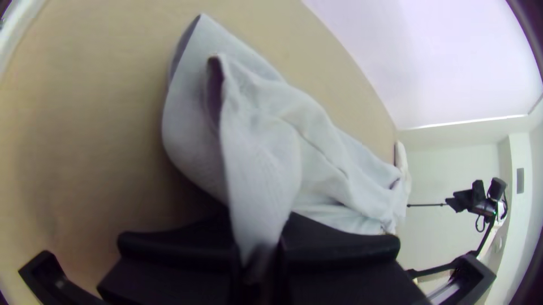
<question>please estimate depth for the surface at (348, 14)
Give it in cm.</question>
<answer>32cm</answer>
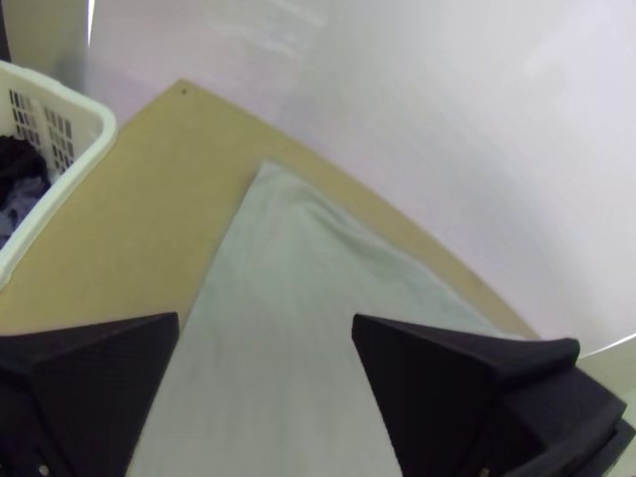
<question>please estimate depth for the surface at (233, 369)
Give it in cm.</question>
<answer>26cm</answer>
